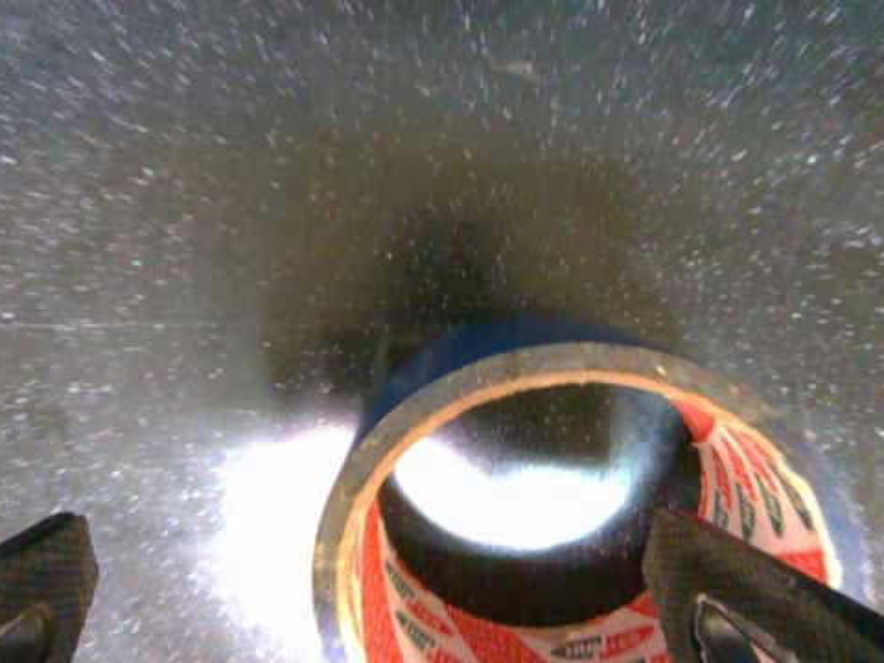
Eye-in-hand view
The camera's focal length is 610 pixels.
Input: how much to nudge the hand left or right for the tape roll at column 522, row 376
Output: Right by 23 mm
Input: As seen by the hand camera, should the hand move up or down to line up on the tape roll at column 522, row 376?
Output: Up
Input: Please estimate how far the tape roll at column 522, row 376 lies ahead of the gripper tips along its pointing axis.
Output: 6 mm
